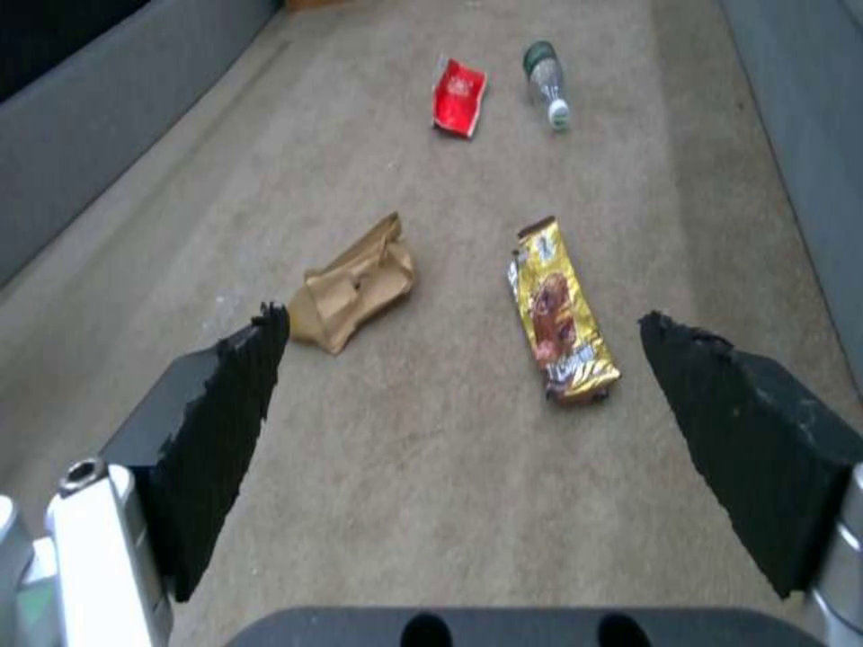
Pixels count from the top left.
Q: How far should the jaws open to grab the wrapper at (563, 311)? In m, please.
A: 0.075 metres.
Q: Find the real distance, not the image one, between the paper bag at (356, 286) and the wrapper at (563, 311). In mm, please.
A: 249 millimetres.
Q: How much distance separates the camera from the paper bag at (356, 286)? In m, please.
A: 0.548 metres.
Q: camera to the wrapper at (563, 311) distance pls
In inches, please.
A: 19.4 inches.
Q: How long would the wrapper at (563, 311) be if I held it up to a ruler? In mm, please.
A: 201 millimetres.
